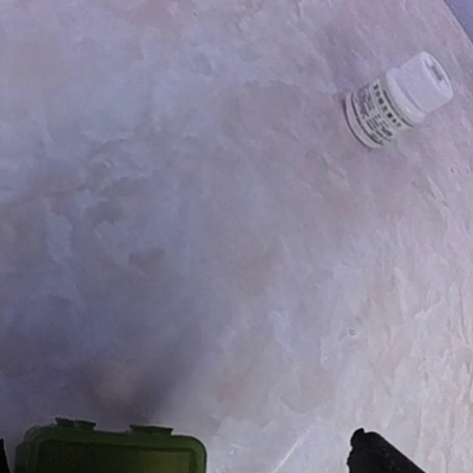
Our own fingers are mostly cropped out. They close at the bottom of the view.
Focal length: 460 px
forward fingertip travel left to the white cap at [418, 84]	12.6 cm
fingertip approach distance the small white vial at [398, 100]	13.2 cm
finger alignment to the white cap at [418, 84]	right 10.7 cm; up 6.9 cm
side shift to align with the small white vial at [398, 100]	right 10.1 cm
